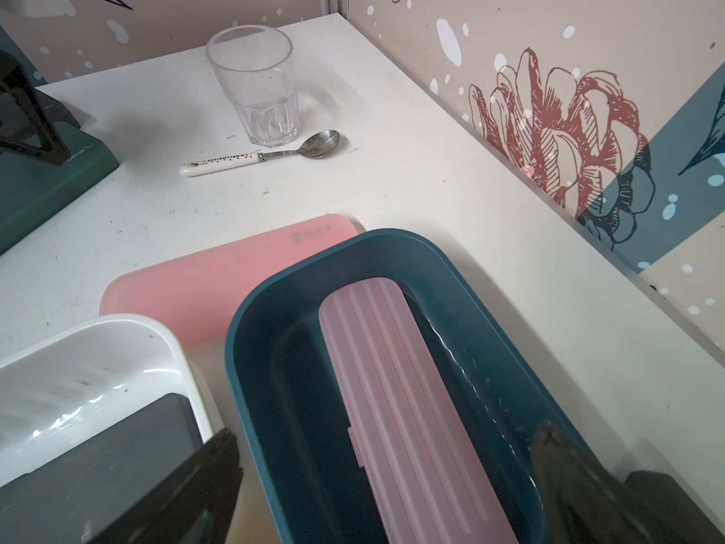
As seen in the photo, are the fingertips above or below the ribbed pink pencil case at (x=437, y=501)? above
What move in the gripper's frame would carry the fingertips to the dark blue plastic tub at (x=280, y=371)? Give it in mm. left: 85 mm, down: 88 mm and forward: 120 mm
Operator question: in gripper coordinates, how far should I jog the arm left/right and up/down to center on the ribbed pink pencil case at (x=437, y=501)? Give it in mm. right: 31 mm and down: 120 mm
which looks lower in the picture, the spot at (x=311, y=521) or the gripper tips the spot at (x=311, y=521)
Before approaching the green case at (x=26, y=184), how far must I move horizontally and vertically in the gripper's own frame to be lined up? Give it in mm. left: 335 mm and up: 28 mm
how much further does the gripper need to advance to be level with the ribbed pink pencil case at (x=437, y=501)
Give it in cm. approximately 4.9 cm
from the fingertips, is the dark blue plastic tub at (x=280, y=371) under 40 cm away yes
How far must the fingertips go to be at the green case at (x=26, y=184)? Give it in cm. approximately 40.1 cm
